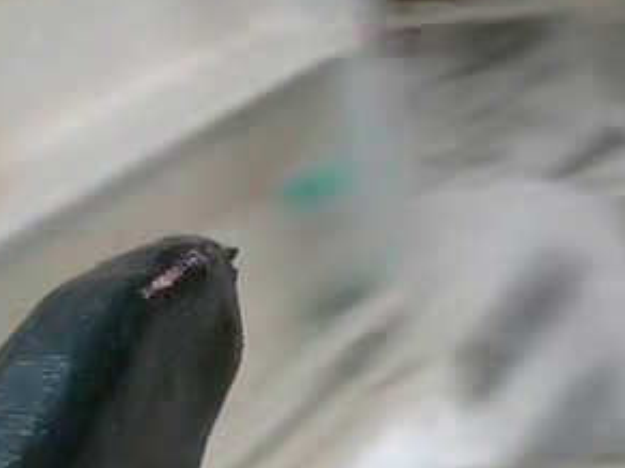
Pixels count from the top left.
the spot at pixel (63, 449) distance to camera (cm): 6.7
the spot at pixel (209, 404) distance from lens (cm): 9.7
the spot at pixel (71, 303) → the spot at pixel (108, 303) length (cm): 0.3
